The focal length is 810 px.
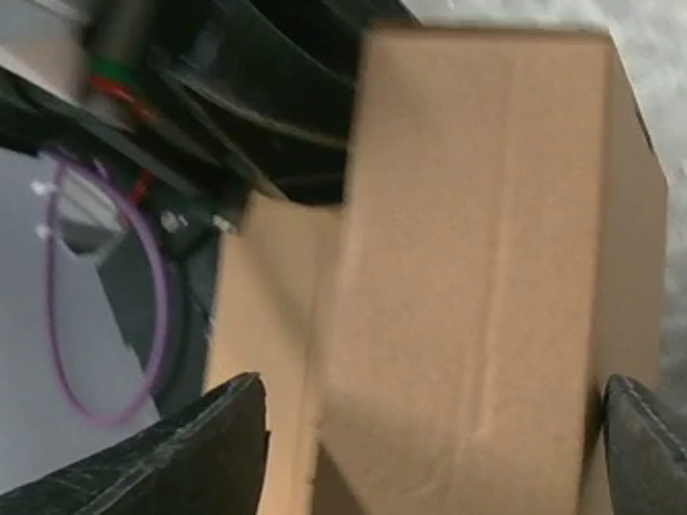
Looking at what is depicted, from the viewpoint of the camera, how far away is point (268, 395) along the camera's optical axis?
304 millimetres

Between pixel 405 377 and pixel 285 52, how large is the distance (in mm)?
80

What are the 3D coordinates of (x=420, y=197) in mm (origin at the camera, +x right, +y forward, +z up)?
(15, 151, 11)

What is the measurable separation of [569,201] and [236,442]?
0.07 meters

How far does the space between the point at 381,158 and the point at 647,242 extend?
71 mm

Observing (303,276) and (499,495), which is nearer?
(499,495)

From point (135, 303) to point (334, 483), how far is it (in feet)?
1.26

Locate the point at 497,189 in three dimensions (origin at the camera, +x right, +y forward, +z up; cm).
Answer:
(2.8, 14.6, 1.3)

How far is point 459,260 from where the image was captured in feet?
0.48

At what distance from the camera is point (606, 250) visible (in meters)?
0.14

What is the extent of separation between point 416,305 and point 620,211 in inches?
1.76

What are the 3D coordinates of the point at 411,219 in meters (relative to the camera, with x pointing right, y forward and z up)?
(0.013, 0.150, 0.007)

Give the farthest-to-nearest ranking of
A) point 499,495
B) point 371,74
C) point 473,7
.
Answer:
point 473,7 → point 371,74 → point 499,495

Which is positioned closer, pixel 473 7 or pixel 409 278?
pixel 409 278

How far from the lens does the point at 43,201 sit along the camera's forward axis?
594 mm

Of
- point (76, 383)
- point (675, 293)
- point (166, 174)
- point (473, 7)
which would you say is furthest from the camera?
point (76, 383)

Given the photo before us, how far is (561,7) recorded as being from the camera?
1.180ft

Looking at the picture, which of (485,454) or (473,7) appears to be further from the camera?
(473,7)

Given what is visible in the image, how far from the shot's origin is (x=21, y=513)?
87 millimetres

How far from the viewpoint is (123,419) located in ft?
1.62

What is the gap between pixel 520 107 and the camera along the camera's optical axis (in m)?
0.15

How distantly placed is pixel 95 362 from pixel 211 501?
43.1cm

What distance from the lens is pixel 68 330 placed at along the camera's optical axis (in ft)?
1.80
